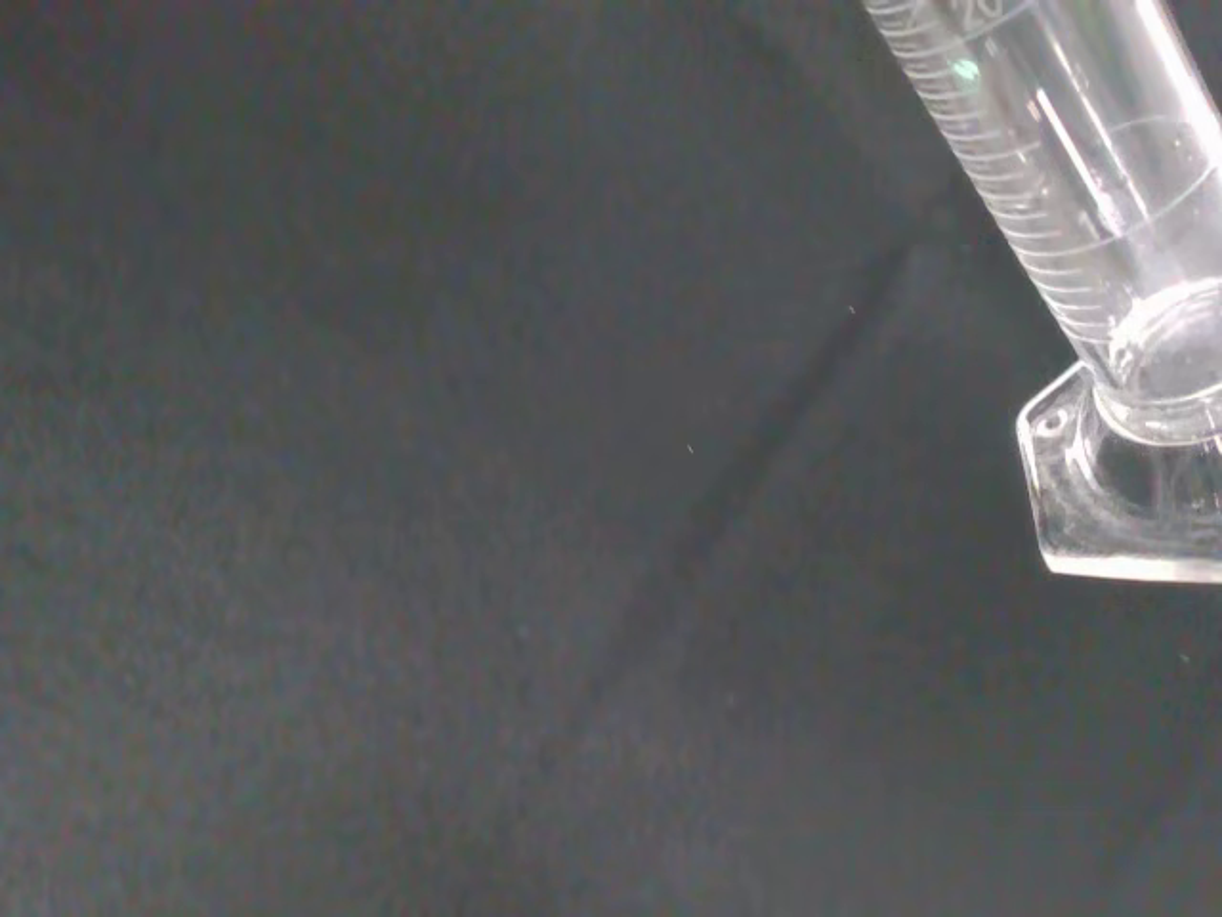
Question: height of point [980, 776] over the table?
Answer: Around 0.0 centimeters

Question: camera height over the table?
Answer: Around 27.4 centimeters

